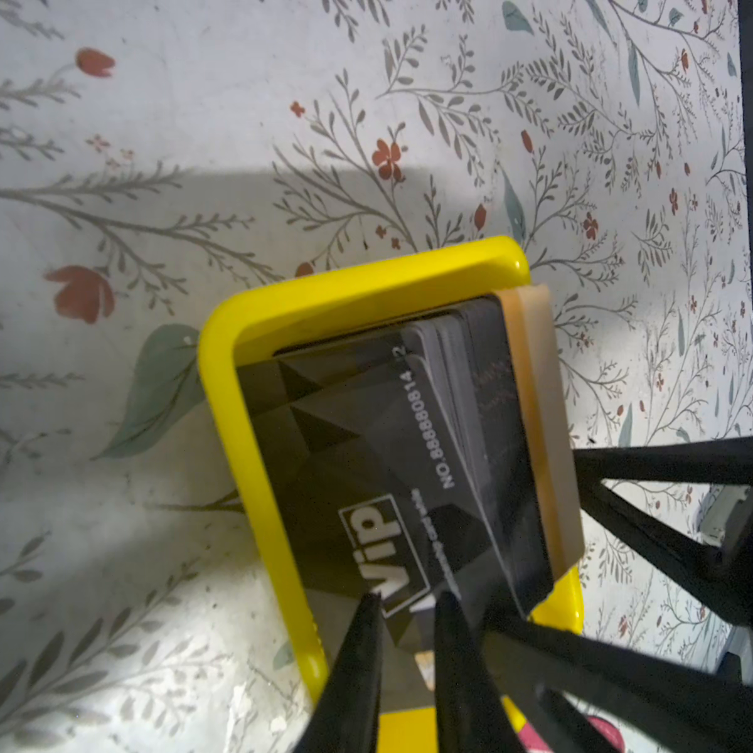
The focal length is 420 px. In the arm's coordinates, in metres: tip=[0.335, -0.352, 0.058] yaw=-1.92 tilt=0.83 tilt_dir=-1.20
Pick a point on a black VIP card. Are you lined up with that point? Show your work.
Black VIP card: pixel (337, 457)
Spot straight below the gripper: (402, 621)
Offset right in the image ~ -0.013 m
Offset up in the image ~ 0.035 m
Image right, in the arm's axes = (cos(yaw), sin(yaw)) = (cos(-1.92), sin(-1.92)) = (-0.342, -0.940)
Image up, in the arm's axes = (-sin(yaw), cos(yaw)) = (0.940, -0.342)
Move = offset right * image right + offset up * image up = -0.013 * (-0.342, -0.940) + 0.035 * (0.940, -0.342) = (0.037, 0.000) m
Goal = tip + move = (0.335, -0.352) + (0.037, 0.000) = (0.372, -0.352) m
Distance to move = sqrt(0.037**2 + 0.000**2) = 0.037 m
Lined up (within 0.02 m)? 0.037 >= 0.02, so no
